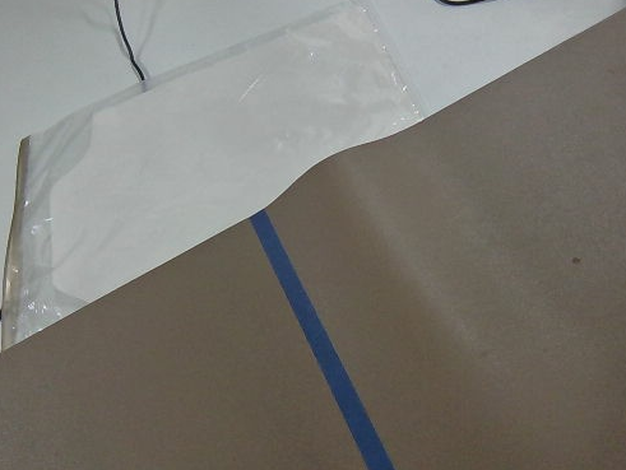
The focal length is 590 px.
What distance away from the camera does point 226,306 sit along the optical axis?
1.010ft

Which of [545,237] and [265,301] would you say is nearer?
[545,237]

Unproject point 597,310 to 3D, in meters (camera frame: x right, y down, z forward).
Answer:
(0.122, 0.032, 0.253)

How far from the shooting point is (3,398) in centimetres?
32.0

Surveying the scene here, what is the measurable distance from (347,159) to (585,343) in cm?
15.4

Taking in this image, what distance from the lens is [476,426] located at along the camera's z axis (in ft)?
0.795

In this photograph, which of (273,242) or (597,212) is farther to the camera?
(273,242)

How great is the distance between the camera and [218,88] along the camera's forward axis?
55.7 cm

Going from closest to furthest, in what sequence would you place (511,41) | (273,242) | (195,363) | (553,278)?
(553,278)
(195,363)
(273,242)
(511,41)

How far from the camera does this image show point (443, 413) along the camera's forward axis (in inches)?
9.80

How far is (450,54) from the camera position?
0.501 m

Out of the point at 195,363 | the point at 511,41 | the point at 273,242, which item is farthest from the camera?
the point at 511,41

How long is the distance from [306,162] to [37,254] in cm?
24.4

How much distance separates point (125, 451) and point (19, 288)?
10.58 inches

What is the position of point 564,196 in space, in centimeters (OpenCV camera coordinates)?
(12.1, -1.8, 28.4)

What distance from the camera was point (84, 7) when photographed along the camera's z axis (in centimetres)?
70.3

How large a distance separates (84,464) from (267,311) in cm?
11.4

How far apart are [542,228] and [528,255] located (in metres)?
0.016

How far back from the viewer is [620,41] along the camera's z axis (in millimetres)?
322

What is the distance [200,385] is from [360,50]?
1.167ft

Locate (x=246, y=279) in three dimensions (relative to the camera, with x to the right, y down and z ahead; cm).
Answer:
(-3.5, 2.4, 31.3)

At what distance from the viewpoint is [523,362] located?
0.250 meters

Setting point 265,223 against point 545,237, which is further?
point 265,223
